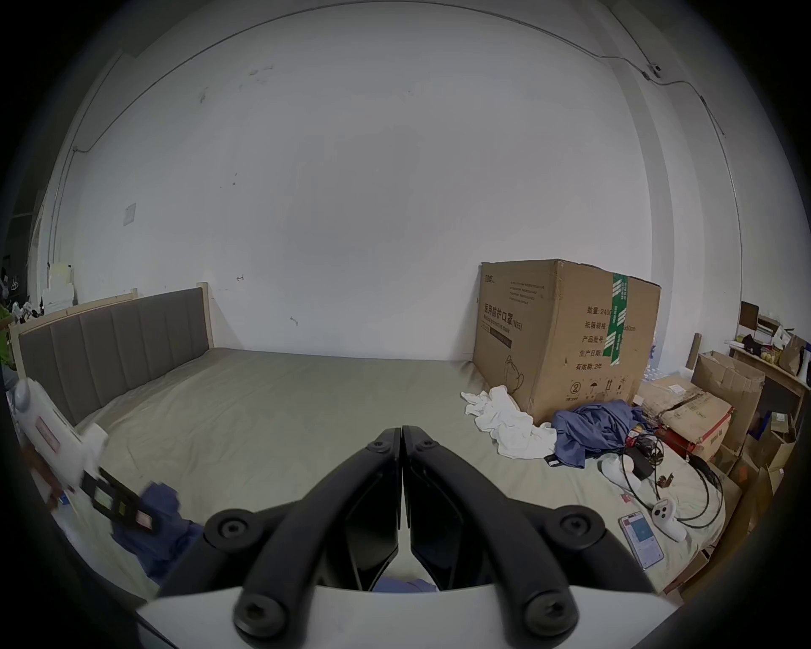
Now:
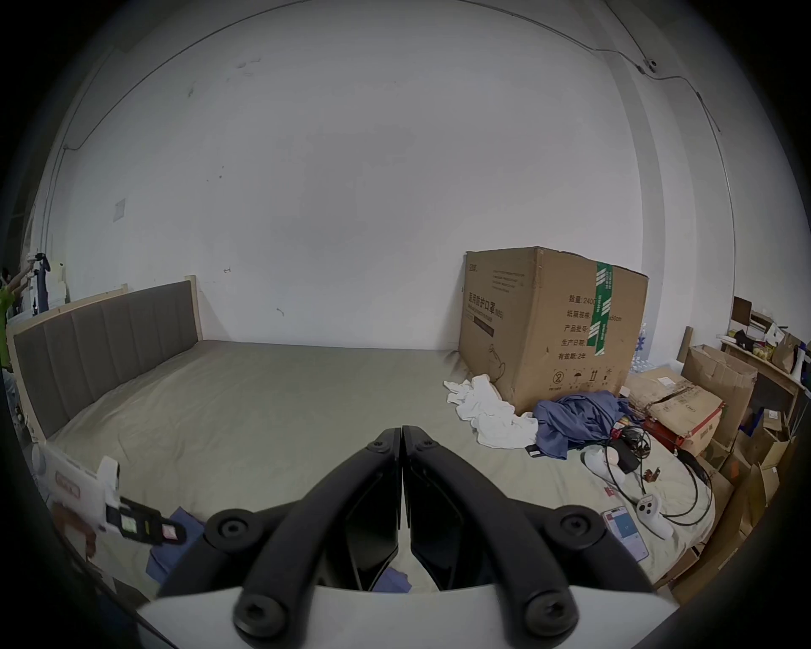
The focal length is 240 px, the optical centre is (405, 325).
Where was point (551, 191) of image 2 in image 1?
[563, 201]
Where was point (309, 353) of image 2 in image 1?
[324, 363]
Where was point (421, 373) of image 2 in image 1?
[438, 384]
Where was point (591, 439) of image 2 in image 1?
[607, 448]
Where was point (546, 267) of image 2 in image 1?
[565, 279]
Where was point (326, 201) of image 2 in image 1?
[341, 211]
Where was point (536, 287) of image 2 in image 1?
[555, 299]
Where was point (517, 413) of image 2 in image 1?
[536, 424]
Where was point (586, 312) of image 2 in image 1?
[603, 323]
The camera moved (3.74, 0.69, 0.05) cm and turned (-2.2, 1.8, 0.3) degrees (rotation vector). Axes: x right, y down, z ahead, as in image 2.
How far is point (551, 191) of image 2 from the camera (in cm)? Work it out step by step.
Same point in image 1: (563, 201)
Lens distortion: too large to triangulate
Depth by eye ≈ 101.5 cm
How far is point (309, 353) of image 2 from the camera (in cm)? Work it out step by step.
Same point in image 1: (324, 363)
Lens distortion: small
Corrected for the turn = (324, 363) rotated by (2.2, -1.8, -0.3) degrees = (316, 354)
Disparity in x = 316 − 309 = 7 px, too small to triangulate
Depth by eye ≈ 104.8 cm
